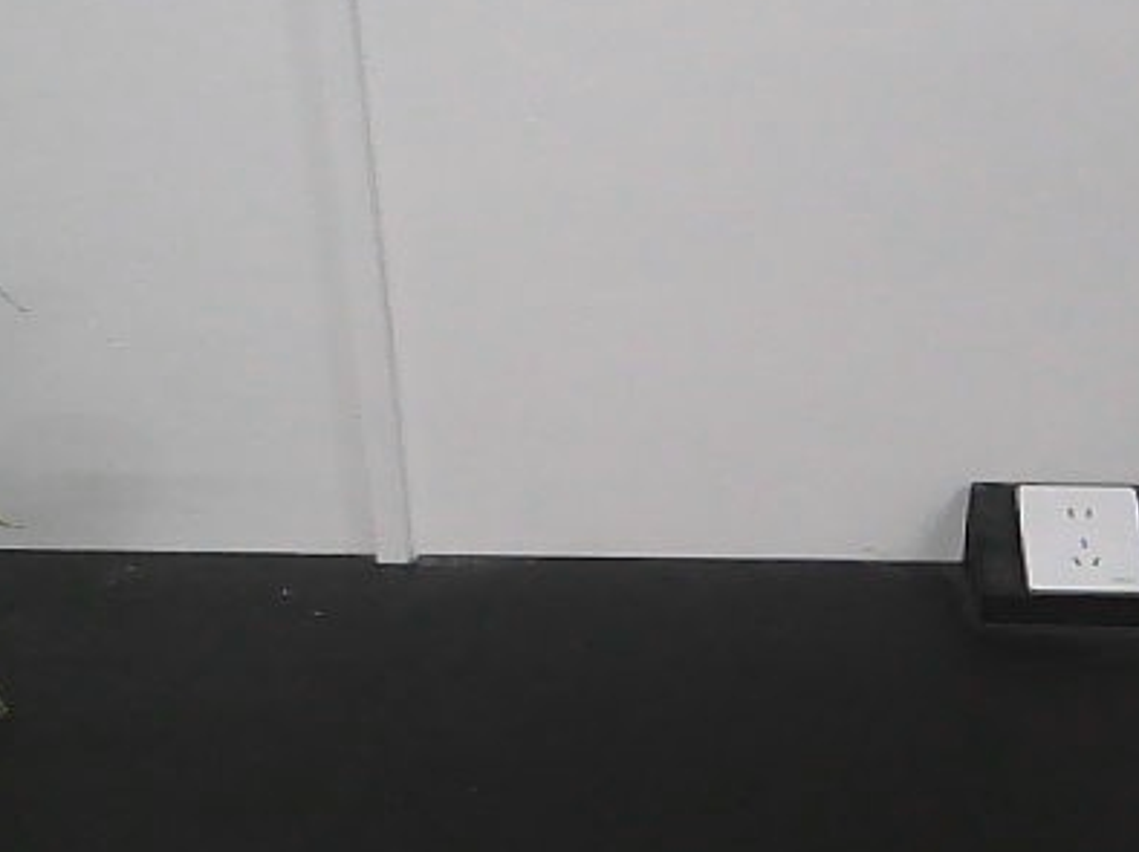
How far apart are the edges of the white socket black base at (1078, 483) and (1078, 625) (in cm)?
10.4
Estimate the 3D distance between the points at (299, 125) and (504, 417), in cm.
24.5
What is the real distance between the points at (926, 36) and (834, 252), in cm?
15.4
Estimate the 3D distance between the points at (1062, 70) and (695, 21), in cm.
24.2
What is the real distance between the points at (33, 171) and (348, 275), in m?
0.23
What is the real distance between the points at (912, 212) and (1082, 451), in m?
0.22
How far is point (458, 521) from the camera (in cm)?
108.0
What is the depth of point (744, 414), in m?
1.04
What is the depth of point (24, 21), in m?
0.94
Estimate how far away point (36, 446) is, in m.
1.08
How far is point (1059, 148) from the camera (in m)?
0.95
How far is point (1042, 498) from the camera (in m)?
1.02
